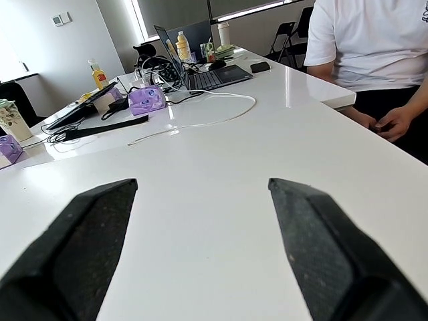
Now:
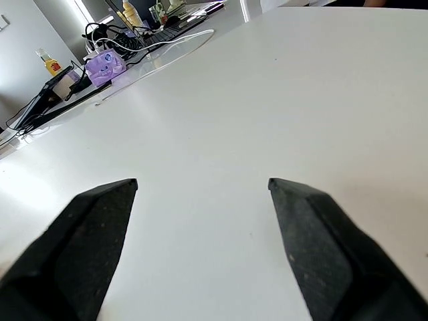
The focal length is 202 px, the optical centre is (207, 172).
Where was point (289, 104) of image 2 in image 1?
hidden
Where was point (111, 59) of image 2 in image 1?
[154, 95]
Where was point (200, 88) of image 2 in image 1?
[229, 181]
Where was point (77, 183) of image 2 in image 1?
hidden
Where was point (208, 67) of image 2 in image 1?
[242, 152]
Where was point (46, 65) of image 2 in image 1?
[93, 73]
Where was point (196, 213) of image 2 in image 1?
out of view
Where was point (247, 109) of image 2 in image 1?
[271, 244]
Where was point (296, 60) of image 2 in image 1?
hidden
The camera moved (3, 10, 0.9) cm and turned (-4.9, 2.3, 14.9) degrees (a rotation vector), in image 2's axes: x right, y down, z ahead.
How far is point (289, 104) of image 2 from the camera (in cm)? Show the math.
Same point in image 1: hidden, so can't triangulate
Estimated depth ≈ 18.0 cm
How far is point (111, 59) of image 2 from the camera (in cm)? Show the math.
Same point in image 1: (154, 95)
Lens distortion: small
Corrected for the turn = (154, 95) rotated by (4.9, -2.3, -14.9) degrees = (122, 92)
Shift in y = 92 - 59 = 33 px
Pixels from centre = 92 - 172 = -80 px
Depth = (focal length × move down - pixels from centre × move ahead) / shift = (202 × 10 - (-80) × 0.9) / 33 = (2020 - (-72)) / 33 = 2092 / 33 = 63.4 cm
